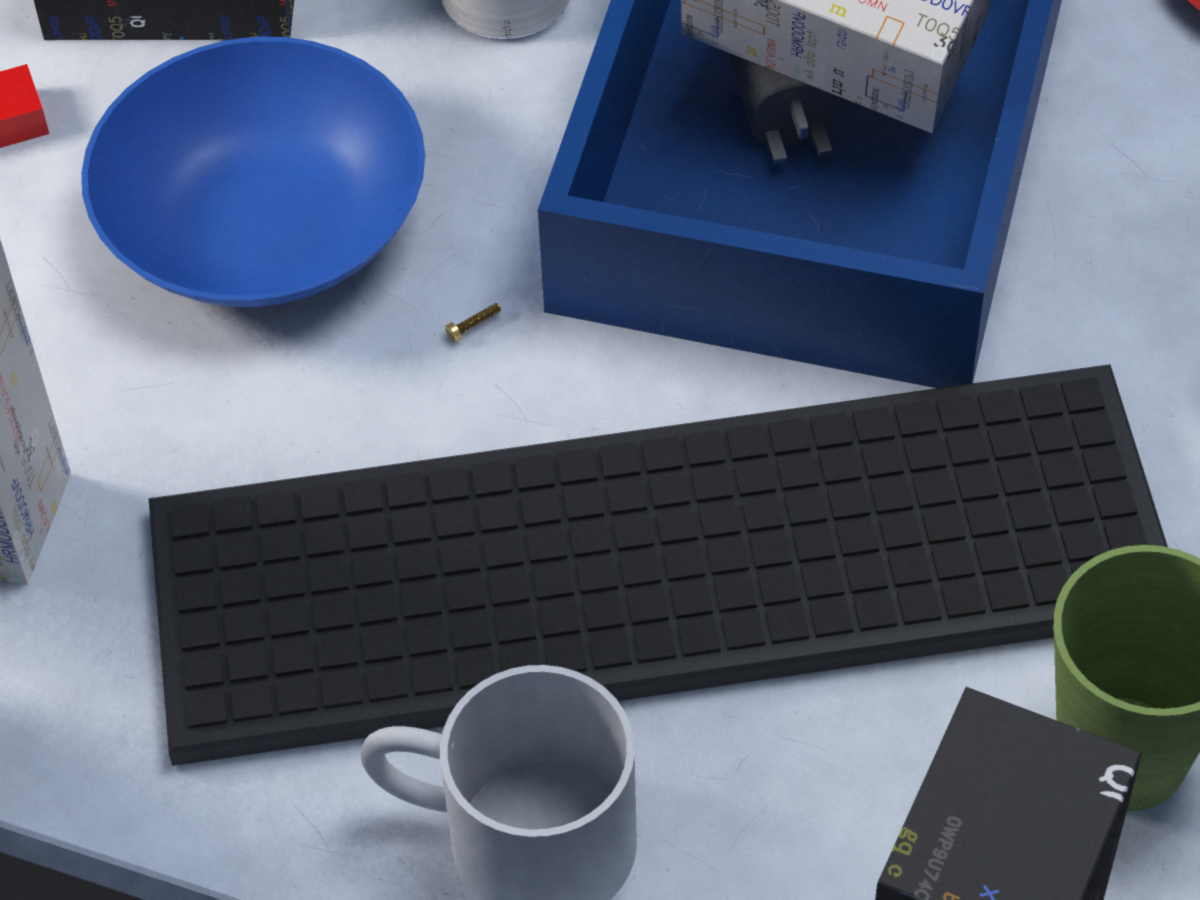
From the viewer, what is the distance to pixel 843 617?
1255 millimetres

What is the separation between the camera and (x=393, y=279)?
138.6 cm

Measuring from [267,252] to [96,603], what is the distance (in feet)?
0.658

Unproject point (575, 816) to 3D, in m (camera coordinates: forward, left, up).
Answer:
(1.219, 0.010, -0.151)

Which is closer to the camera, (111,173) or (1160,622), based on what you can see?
(1160,622)

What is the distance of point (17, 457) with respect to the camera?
4.110 ft

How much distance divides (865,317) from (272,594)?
0.289 m

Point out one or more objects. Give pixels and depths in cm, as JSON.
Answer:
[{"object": "bowl", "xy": [253, 170], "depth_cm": 142.1}, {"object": "keyboard", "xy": [639, 558], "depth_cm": 127.5}]

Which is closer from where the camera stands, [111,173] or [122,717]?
[122,717]

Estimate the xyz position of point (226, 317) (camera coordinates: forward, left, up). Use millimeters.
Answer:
(1376, 173, 62)

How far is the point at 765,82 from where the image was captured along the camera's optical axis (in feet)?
4.572

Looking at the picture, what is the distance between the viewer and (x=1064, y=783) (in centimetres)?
104.8

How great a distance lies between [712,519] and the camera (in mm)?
1285

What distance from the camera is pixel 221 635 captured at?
4.137 ft

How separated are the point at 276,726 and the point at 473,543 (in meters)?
0.119

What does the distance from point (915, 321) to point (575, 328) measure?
0.162m

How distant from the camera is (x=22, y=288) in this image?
4.556 feet

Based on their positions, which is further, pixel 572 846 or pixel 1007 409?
pixel 1007 409
